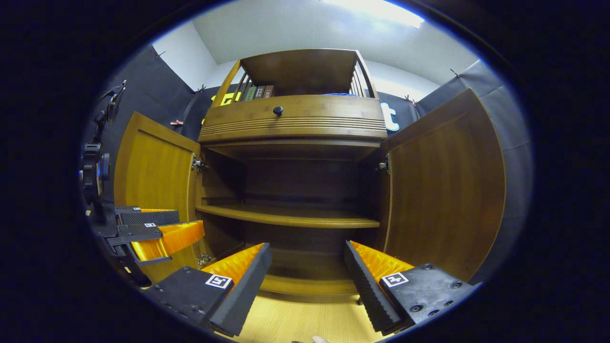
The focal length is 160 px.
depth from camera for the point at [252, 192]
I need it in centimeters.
68 centimeters
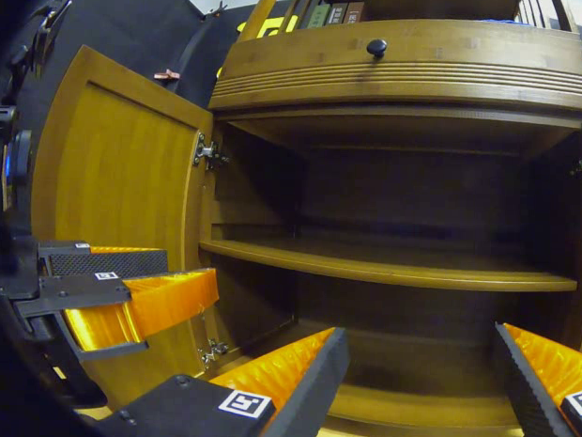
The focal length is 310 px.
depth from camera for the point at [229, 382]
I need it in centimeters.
10 centimeters
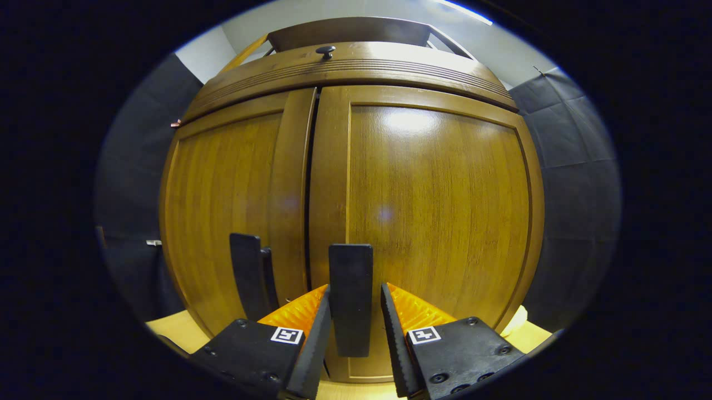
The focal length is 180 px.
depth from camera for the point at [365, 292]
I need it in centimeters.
11 centimeters
